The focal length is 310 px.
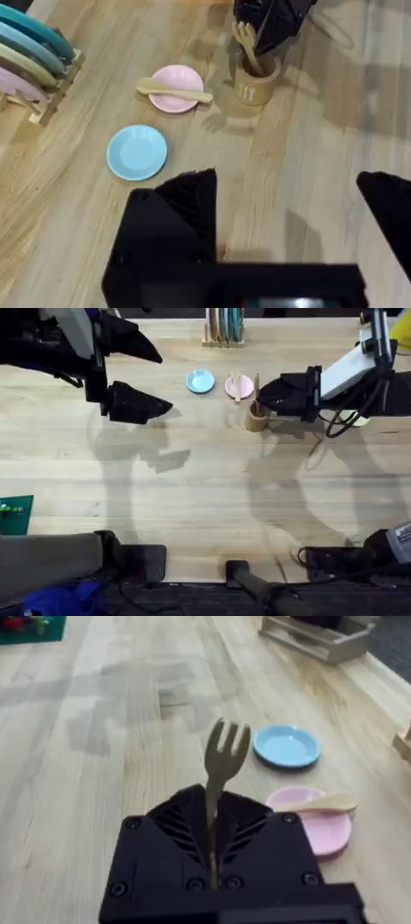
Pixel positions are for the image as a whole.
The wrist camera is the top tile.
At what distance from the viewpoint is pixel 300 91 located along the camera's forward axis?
0.456 metres

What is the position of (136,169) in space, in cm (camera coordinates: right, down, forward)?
(-9.0, 2.1, 41.1)

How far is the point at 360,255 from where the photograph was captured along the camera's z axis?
370mm

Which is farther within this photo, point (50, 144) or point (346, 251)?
point (50, 144)

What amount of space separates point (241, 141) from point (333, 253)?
0.182 m

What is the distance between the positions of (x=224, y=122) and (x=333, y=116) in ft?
0.512

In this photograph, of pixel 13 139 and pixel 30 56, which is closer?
pixel 30 56

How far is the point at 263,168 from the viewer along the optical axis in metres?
0.412

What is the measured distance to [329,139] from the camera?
1.401ft

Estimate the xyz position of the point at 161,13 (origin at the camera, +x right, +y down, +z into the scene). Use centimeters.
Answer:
(-7.0, -22.9, 51.5)

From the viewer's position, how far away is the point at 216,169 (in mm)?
413

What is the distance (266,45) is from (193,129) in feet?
0.476

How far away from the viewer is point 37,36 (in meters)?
0.392

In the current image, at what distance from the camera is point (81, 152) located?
426 mm

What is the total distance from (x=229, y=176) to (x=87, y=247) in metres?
0.194

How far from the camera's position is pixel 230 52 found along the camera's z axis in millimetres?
484

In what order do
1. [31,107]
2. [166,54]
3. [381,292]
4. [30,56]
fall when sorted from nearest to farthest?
[381,292], [30,56], [31,107], [166,54]
